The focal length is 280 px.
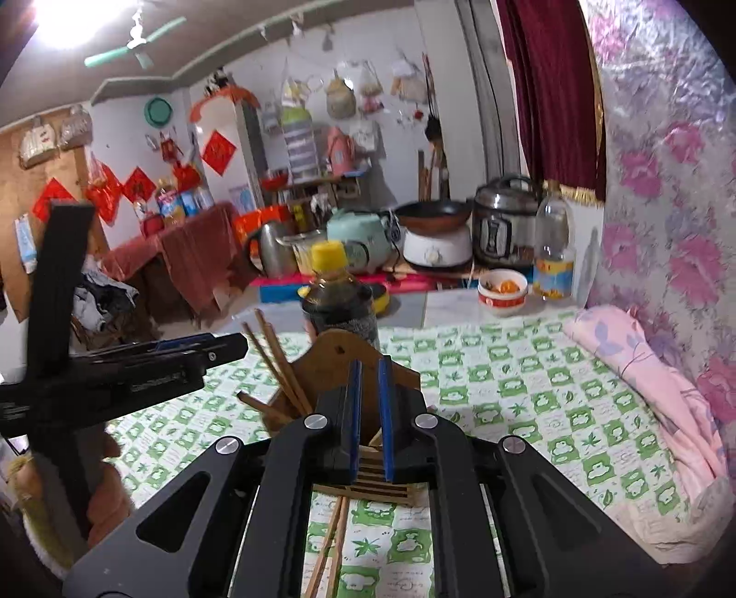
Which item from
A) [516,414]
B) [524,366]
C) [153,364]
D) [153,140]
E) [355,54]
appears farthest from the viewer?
[153,140]

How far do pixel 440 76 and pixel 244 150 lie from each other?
5.600 feet

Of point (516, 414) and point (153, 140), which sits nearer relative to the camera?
point (516, 414)

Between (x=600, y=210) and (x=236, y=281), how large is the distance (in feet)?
7.550

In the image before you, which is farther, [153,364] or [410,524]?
[410,524]

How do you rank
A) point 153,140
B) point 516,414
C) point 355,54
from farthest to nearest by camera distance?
point 153,140, point 355,54, point 516,414

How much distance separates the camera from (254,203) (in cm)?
222.5

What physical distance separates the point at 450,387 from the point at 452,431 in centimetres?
38.4

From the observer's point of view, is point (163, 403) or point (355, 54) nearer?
point (163, 403)

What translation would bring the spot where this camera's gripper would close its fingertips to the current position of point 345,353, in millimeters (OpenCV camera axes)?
(-22, 18, 128)

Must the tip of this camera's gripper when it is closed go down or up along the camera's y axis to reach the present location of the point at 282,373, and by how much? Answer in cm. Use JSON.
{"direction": "down", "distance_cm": 4.6}

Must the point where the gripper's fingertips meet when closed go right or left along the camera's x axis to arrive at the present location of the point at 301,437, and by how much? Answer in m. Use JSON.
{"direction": "left", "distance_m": 0.020}

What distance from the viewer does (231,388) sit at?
0.484 metres

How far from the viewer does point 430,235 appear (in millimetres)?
810

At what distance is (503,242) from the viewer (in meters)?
0.752

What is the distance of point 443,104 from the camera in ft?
5.615

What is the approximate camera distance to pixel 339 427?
79 mm

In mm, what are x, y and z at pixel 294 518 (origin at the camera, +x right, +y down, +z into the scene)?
(-15, 46, 43)

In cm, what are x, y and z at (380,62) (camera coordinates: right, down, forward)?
(9.9, -189.5, 173.6)

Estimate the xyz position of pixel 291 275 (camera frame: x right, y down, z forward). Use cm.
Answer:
(-29.8, -7.3, 107.4)

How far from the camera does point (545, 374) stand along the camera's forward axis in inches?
15.34

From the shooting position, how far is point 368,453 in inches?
8.68

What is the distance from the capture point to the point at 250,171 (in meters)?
2.136

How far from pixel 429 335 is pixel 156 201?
6.307 ft

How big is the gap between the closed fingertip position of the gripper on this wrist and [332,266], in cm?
15.7

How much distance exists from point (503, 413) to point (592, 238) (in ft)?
1.790

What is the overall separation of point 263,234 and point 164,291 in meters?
1.733
